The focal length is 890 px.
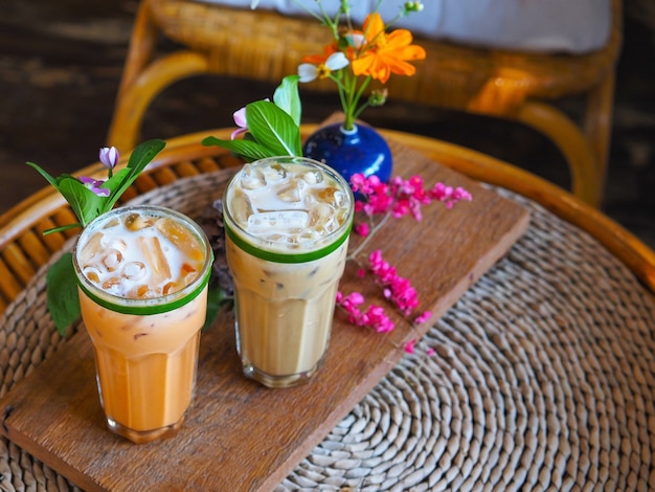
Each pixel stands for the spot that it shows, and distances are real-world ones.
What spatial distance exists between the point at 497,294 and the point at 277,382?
333 millimetres

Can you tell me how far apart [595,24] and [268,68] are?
57cm

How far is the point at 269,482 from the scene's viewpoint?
2.70 ft

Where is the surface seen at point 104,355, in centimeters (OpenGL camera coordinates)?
(-20, -10, -80)

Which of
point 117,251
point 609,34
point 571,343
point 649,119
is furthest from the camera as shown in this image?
point 649,119

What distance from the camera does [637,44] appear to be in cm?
218

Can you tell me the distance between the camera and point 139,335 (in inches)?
29.5

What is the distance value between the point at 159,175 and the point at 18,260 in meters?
0.23

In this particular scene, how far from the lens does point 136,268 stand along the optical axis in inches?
28.6

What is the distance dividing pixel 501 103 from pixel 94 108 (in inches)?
39.3

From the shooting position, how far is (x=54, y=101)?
6.79 feet

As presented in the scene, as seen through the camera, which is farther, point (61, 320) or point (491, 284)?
point (491, 284)

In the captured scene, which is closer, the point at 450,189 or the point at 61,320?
the point at 61,320

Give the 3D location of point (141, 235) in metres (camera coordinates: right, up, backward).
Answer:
(-0.16, 0.01, -0.75)

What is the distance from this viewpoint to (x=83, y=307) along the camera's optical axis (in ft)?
2.52

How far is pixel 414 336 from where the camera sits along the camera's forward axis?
0.97 m

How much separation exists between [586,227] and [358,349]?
41 centimetres

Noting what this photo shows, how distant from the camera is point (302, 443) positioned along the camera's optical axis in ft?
2.80

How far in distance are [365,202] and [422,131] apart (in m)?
1.01

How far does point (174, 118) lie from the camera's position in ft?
6.75

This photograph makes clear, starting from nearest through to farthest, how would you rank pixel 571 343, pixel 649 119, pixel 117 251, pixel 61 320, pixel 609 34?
pixel 117 251 → pixel 61 320 → pixel 571 343 → pixel 609 34 → pixel 649 119

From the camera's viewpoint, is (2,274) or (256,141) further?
(2,274)

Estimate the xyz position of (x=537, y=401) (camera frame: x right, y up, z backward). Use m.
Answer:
(0.23, -0.17, -0.98)
